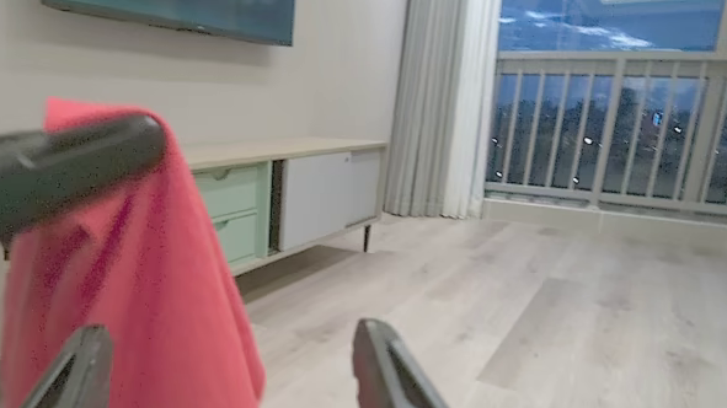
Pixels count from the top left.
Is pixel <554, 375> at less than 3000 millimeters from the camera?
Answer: yes
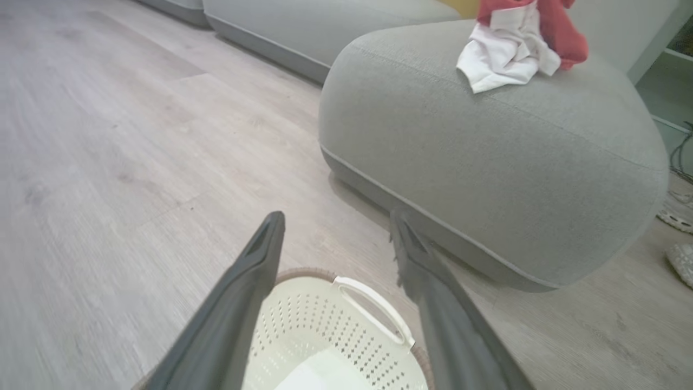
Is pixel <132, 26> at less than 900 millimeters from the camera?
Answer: no
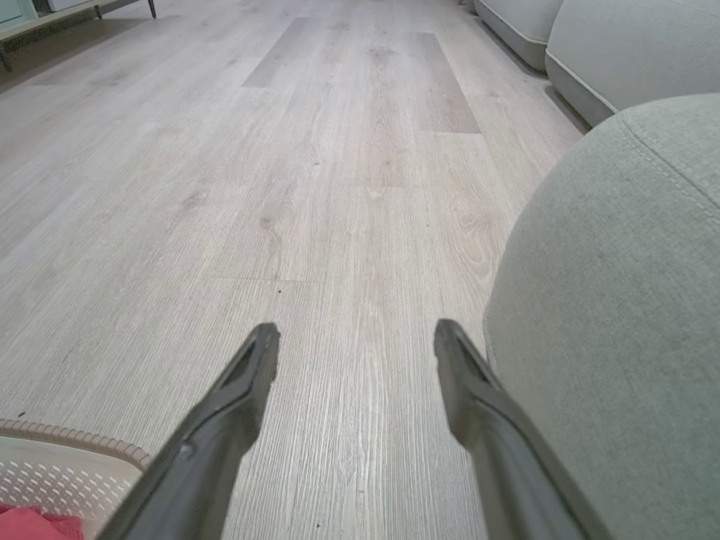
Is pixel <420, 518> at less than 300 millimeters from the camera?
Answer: no
